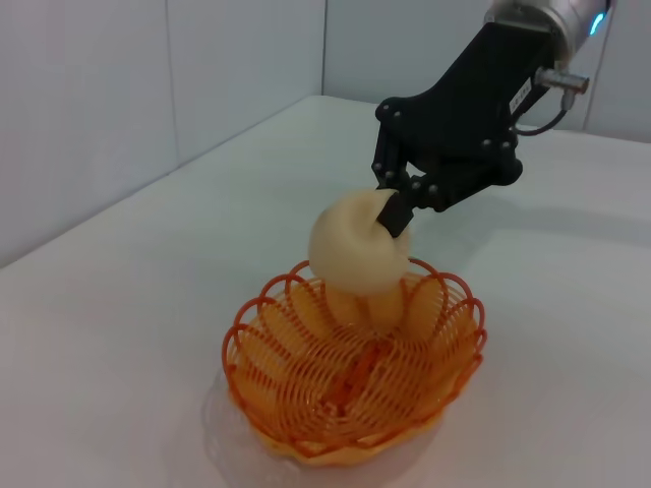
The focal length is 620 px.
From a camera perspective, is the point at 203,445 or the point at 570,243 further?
the point at 570,243

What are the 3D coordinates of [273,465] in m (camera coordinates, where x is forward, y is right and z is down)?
(0.320, -0.023, 0.112)

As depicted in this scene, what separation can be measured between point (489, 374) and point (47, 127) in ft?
1.187

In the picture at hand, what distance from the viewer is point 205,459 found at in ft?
1.054

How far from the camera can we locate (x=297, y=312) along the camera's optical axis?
380 mm

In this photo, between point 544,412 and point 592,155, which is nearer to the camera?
point 544,412

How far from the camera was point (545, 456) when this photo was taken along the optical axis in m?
0.337

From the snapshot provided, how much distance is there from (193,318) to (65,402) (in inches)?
3.95

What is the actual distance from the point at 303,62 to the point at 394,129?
51.5cm

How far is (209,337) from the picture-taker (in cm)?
40.8

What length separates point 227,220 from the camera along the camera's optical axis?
1.814ft

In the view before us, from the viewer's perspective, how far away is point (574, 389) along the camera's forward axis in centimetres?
38.5

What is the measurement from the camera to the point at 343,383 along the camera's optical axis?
357 mm

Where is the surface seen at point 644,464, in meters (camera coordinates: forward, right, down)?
(0.336, 0.175, 0.117)

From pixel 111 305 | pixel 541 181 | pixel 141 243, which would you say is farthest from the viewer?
pixel 541 181

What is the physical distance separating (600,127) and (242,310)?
25.28 inches

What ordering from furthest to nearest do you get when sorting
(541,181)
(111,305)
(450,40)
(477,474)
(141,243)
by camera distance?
1. (450,40)
2. (541,181)
3. (141,243)
4. (111,305)
5. (477,474)

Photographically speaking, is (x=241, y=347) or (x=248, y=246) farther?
(x=248, y=246)

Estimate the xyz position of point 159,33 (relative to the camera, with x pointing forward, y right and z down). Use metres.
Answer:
(0.553, -0.141, -0.190)

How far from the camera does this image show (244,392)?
32.0 cm

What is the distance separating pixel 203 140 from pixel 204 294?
10.44 inches

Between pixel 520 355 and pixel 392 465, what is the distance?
135 millimetres

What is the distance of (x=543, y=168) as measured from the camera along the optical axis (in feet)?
2.334
